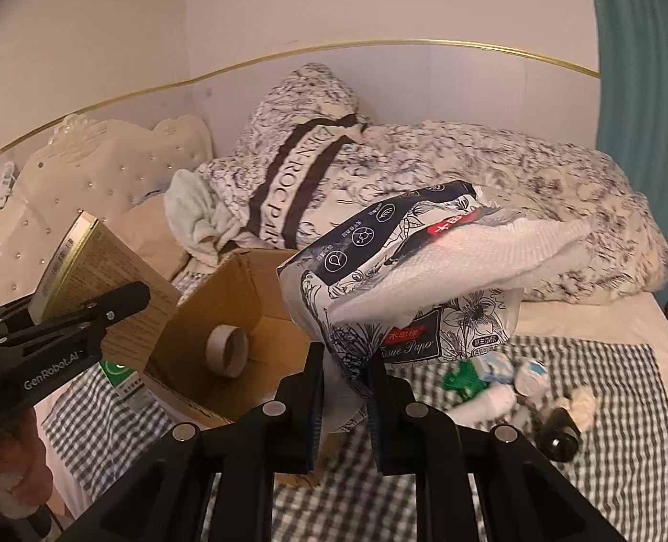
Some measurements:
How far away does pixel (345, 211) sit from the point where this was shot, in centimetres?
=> Maybe 54.7 cm.
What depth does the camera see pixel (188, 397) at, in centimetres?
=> 36.1 cm, roughly.
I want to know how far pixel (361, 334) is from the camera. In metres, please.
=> Looks like 0.106 m.
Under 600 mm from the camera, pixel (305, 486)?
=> Yes
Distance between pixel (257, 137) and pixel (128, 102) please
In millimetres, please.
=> Roughly 987 mm in a straight line.
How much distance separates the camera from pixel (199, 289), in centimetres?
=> The depth is 39.6 cm.
